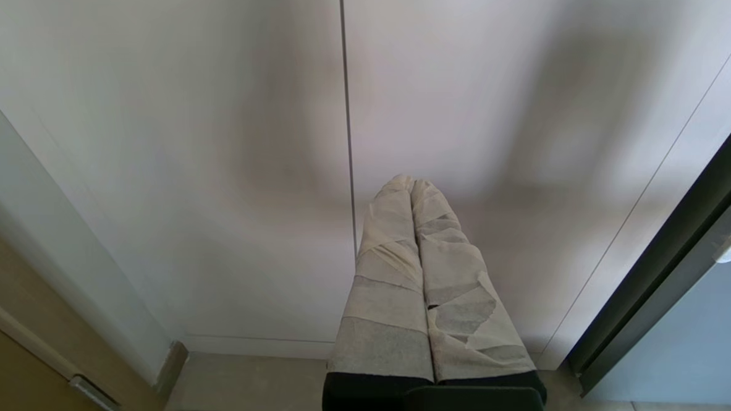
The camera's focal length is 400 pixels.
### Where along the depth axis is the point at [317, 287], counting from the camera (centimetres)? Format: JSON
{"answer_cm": 86.8}

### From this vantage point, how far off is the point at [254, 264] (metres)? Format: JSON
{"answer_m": 0.820}

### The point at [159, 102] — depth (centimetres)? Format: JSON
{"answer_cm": 56.5}

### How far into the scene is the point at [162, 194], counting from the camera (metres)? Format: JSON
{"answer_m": 0.690}

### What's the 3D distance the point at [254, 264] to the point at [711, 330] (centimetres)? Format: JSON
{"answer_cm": 87.8}

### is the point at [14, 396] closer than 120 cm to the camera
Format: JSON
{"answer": true}

